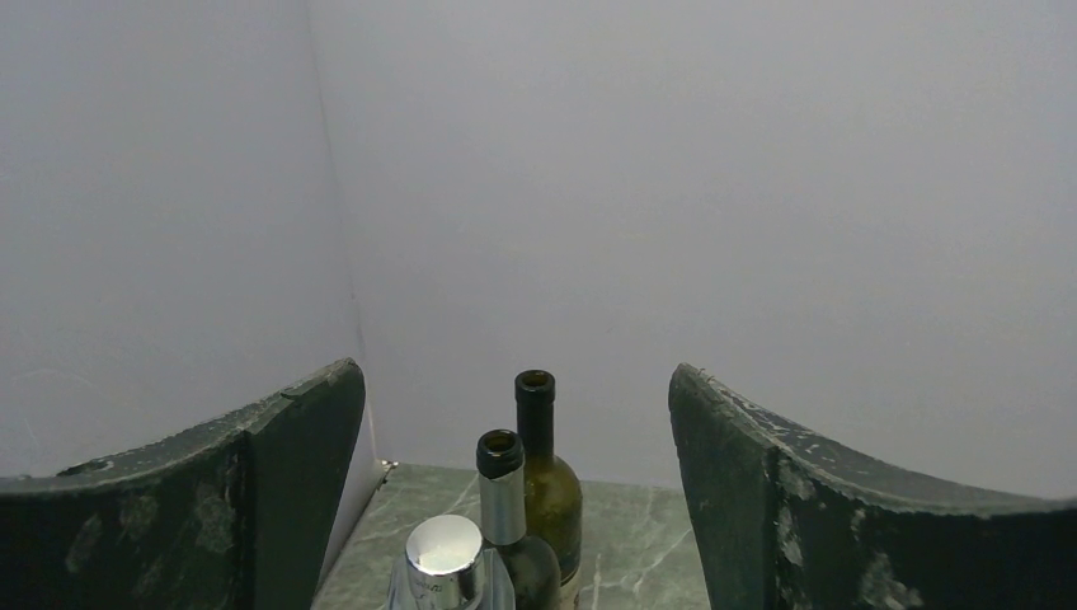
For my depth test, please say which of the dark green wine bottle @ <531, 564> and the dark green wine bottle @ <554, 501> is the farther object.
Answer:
the dark green wine bottle @ <554, 501>
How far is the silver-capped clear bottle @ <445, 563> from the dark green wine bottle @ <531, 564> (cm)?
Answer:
~15.0cm
